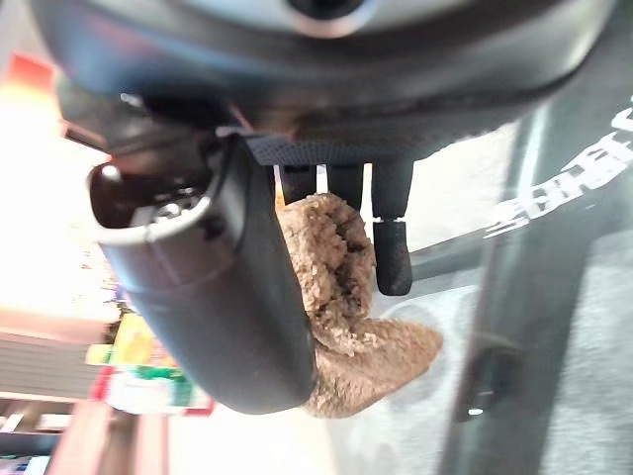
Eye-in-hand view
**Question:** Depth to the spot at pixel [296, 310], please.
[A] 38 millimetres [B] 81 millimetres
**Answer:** B

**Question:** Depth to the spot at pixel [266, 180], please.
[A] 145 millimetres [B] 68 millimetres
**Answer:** B

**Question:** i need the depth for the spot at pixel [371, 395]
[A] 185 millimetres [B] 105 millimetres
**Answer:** B

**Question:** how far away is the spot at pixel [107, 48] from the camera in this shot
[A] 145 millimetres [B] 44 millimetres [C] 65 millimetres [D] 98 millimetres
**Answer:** B

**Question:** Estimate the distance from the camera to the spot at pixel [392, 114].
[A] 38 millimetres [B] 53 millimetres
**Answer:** B

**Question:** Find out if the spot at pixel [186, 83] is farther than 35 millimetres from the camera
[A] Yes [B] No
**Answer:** A

